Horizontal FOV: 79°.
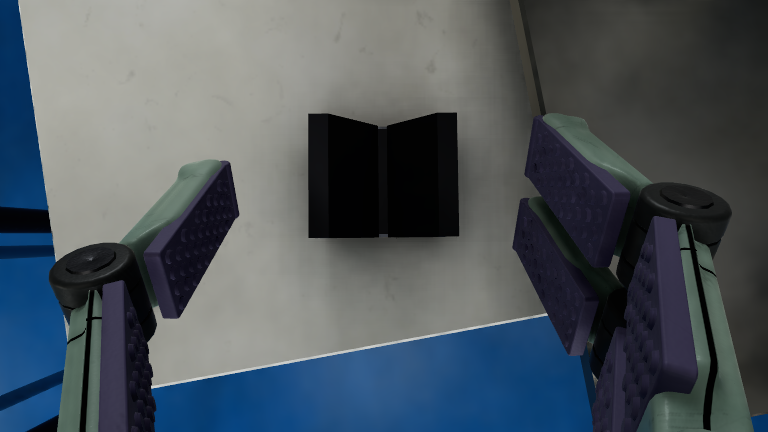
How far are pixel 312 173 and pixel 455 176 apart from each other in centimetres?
5.7

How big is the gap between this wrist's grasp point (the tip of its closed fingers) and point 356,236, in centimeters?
6.8

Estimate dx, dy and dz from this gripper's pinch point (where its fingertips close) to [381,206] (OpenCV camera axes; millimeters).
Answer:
(0, -1, 77)

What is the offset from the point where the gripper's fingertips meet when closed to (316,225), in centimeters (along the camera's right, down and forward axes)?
(-2.6, 0.7, 5.5)

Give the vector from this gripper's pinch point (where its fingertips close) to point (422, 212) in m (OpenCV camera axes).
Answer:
(0.017, 0.001, 0.062)

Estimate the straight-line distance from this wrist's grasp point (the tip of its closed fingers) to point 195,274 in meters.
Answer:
0.051

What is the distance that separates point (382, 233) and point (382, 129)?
0.047 metres

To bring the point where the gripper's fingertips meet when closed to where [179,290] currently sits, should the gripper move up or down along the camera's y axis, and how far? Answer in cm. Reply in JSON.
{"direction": "down", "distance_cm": 1.9}

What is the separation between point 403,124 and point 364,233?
0.164ft

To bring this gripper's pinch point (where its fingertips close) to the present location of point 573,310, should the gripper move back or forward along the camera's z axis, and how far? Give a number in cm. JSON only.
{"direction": "back", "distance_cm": 2.3}

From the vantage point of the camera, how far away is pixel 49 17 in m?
0.235

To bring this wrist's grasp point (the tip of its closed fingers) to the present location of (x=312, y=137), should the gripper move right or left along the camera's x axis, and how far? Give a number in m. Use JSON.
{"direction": "left", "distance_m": 0.027}

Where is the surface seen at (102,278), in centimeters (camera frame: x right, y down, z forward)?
(-5.2, 1.2, 8.6)

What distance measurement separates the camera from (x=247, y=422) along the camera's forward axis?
114.3 centimetres

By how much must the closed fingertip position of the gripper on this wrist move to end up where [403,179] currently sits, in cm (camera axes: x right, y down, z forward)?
(1.0, -1.3, 7.0)

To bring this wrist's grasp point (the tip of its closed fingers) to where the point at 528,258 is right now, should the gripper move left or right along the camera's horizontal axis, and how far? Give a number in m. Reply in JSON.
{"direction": "right", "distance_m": 0.043}

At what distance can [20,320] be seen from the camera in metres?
1.150

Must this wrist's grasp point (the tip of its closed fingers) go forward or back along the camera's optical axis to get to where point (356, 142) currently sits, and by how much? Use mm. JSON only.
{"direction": "forward", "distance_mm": 69}

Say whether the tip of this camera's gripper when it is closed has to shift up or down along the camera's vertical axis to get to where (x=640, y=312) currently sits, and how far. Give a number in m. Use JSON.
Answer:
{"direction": "down", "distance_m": 0.017}

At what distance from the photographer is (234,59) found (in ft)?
0.769
